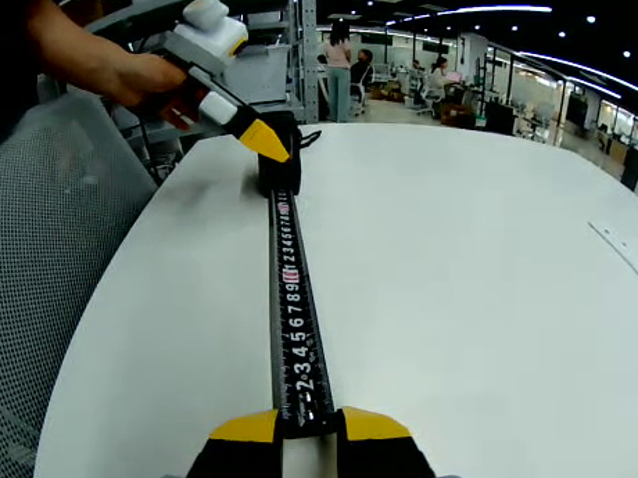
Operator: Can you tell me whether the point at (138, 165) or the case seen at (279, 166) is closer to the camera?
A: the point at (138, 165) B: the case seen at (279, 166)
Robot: B
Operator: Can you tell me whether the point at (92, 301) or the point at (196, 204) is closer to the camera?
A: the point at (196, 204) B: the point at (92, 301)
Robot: B
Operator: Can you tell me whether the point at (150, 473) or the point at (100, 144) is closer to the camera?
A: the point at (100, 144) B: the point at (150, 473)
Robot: B
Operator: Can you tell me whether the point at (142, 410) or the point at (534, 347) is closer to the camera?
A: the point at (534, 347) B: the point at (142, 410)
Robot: B
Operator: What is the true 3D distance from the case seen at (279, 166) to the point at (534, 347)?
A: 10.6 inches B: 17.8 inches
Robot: A
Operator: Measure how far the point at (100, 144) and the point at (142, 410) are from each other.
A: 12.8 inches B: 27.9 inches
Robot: A
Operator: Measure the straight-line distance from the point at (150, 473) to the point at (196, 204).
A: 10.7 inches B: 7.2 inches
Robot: A
